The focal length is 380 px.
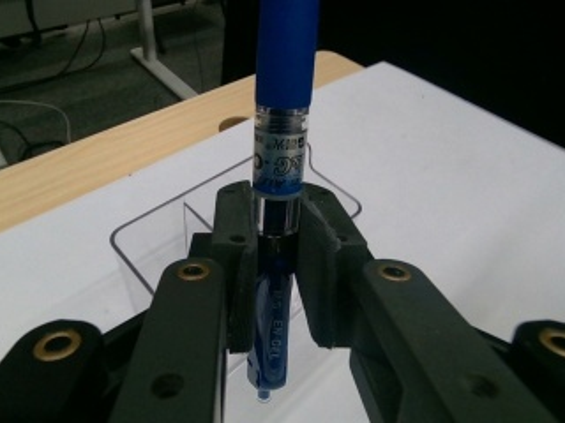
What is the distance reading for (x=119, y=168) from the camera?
1.187 ft

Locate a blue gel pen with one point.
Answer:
(279,140)

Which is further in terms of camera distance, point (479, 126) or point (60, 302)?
point (479, 126)

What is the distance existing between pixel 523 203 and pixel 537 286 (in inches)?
3.80

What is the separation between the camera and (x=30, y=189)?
327 mm

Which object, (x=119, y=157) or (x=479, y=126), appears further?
(x=479, y=126)

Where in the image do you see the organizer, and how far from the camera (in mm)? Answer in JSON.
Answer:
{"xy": [165, 233], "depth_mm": 193}

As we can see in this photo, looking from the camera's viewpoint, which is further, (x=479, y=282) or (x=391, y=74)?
(x=391, y=74)

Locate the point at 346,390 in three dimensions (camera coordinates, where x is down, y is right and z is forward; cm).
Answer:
(11.1, 3.9, 24.0)

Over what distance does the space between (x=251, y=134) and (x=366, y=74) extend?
8.03 inches

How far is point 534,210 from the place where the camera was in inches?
14.91

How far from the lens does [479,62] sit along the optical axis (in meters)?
0.766

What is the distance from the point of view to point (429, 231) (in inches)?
13.46

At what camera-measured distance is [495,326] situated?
0.288 meters

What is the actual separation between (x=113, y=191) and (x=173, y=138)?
0.109 meters

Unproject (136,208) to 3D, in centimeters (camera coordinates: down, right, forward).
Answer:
(-0.2, -12.2, 31.0)

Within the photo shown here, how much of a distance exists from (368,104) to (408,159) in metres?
0.095

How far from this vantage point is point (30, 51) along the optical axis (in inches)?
61.94

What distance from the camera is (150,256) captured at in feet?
0.631
